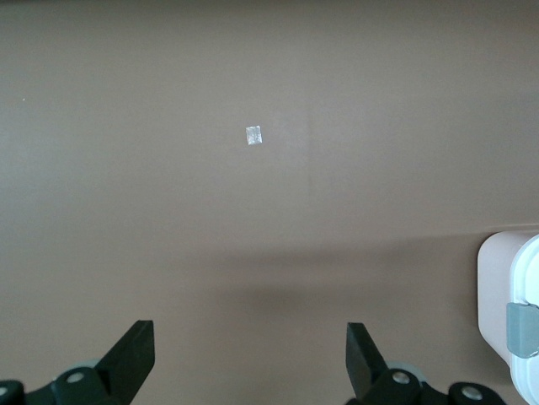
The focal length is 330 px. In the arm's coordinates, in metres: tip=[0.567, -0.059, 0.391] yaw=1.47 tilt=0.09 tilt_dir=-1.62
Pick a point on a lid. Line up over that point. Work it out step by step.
Lid: pixel (523, 308)
Where the gripper would land: (286, 221)
Gap right in the image ~ 0.293 m
Gap up in the image ~ -0.090 m
Image right, in the arm's axes = (cos(yaw), sin(yaw)) = (cos(1.47), sin(1.47)) = (0.101, 0.995)
Image up, in the arm's axes = (-sin(yaw), cos(yaw)) = (-0.995, 0.101)
Move = gap right * image right + gap up * image up = 0.293 * (0.101, 0.995) + (-0.090) * (-0.995, 0.101) = (0.119, 0.282) m
Target = tip + move = (0.567, -0.059) + (0.119, 0.282) = (0.686, 0.223) m
Distance to move = sqrt(0.119**2 + 0.282**2) = 0.306 m
Lined up before moving (within 0.02 m)? 0.306 >= 0.02, so no
